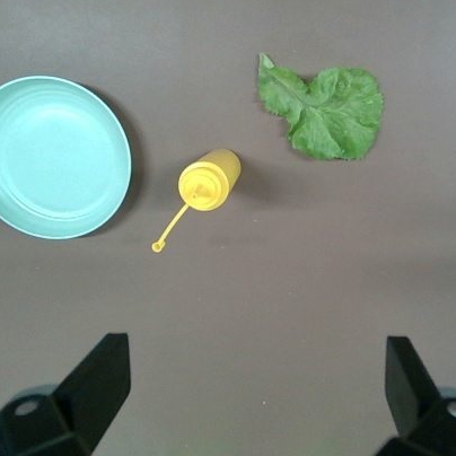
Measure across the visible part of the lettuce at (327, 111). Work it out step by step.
Actual size ≈ 14.6 cm
Endpoints: (262, 102), (381, 120)
Apparent size = √((381 − 262)² + (120 − 102)²) = 120 px
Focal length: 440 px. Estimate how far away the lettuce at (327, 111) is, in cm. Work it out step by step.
Distance from the camera = focal length × actual size / apparent size = 440 × 14.6 / 120 = 53.5 cm
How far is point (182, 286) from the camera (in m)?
0.584
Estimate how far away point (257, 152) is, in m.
0.548
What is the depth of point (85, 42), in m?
0.521
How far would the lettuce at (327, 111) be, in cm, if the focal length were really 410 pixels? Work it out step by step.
Distance from the camera = focal length × actual size / apparent size = 410 × 14.6 / 120 = 49.9 cm
